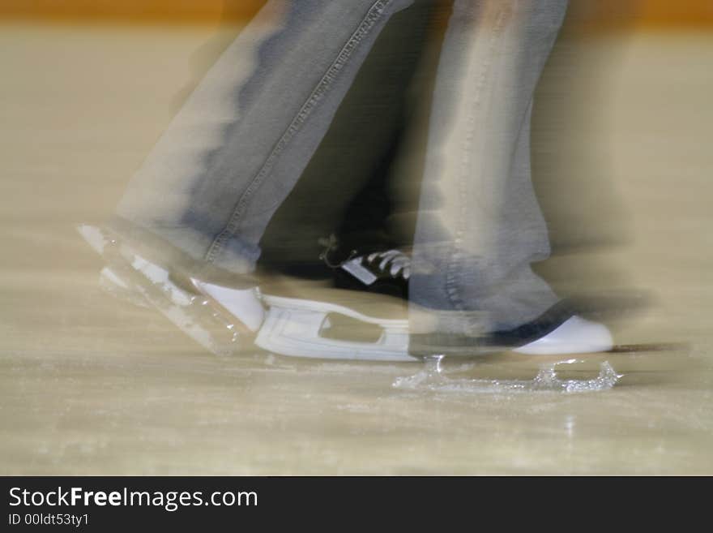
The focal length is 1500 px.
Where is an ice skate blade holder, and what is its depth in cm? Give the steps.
Pixel: (317, 340)
Opposite edges: (263, 322), (419, 359)
Apparent span = √((419 - 263)² + (359 - 322)²) = 160 px
True span ≈ 19.0 cm
Distance from the camera = focal length × true span / apparent span = 1500 × 19.0 / 160 = 178.1 cm
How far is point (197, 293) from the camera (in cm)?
173.0
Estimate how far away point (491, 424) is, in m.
1.622
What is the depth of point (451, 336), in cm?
176.2
